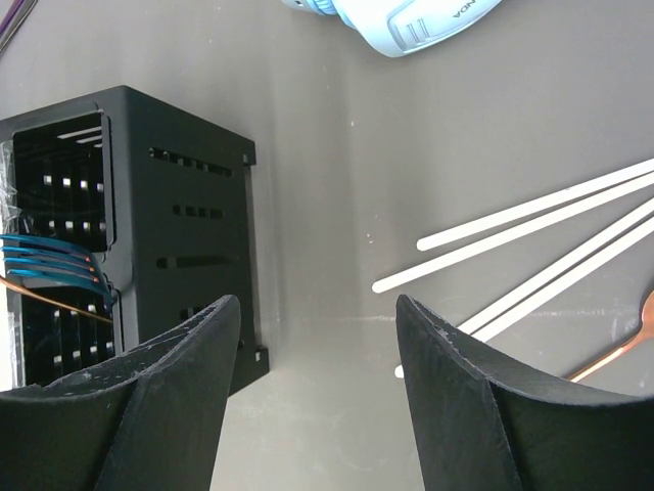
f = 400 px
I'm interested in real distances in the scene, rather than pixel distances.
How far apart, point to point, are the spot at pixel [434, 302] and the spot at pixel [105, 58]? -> 38.0 cm
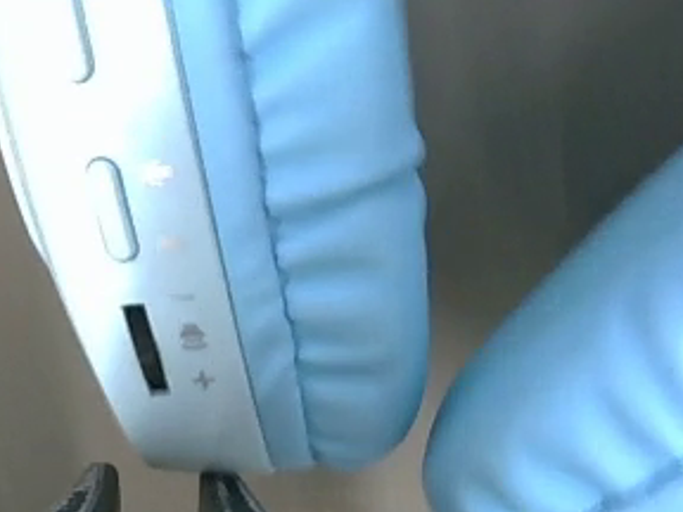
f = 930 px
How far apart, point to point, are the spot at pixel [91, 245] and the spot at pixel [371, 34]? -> 3.9 cm
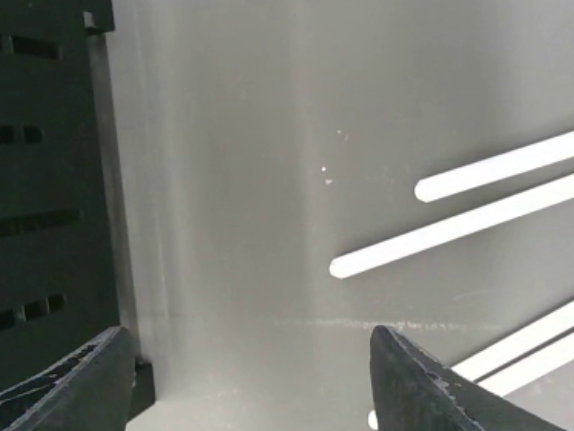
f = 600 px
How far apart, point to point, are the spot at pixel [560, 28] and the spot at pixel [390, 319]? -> 11.4 cm
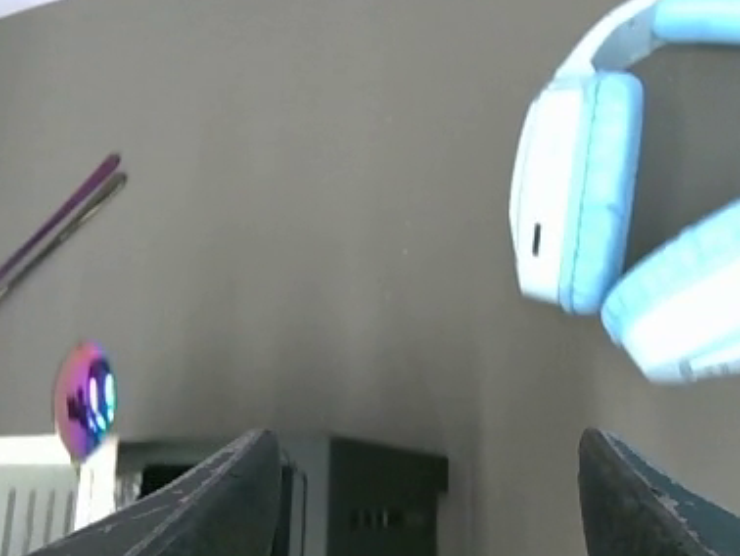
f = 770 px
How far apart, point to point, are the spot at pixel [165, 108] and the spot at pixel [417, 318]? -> 25.8 cm
